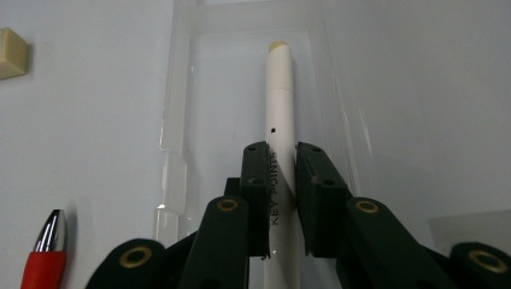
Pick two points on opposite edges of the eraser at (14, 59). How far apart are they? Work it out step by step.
Physical size ≈ 2.5 cm
Edges: (14, 31), (14, 76)
Size in pixels = 76 − 31 = 45 px
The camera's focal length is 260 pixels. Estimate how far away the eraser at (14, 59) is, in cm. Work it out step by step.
Distance = focal length × physical size ÷ size in pixels = 260 × 2.5 ÷ 45 = 14.4 cm
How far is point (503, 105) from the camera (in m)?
0.125
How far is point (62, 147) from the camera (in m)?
0.126
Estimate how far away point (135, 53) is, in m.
0.145
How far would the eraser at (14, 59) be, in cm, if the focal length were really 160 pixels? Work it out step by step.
Distance = focal length × physical size ÷ size in pixels = 160 × 2.5 ÷ 45 = 8.9 cm
